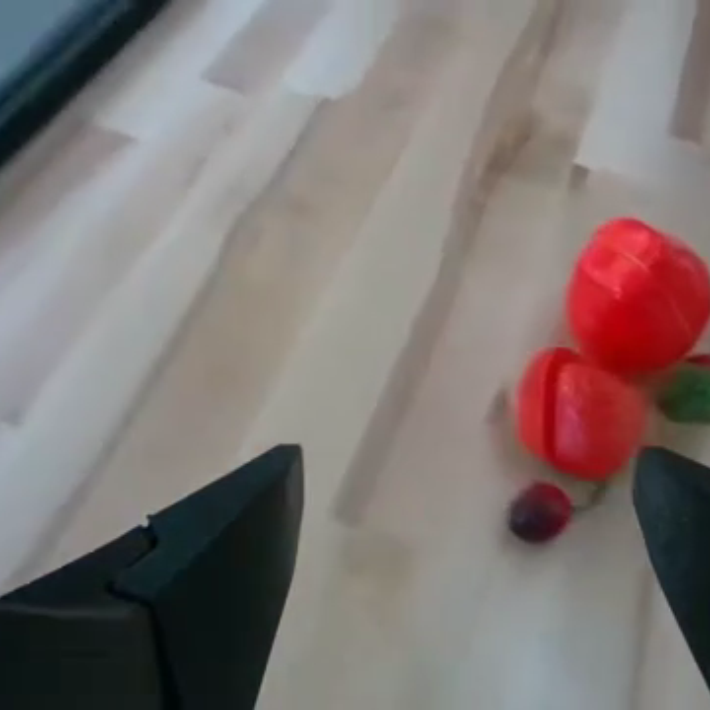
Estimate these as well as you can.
Question: Verify: width of the dark little cherry @ (x=541, y=509) > 0.01 metres?
Answer: yes

Question: camera to the dark little cherry @ (x=541, y=509) distance pls
Tell me briefly.
Answer: From where the picture was taken, the dark little cherry @ (x=541, y=509) is about 0.234 metres away.

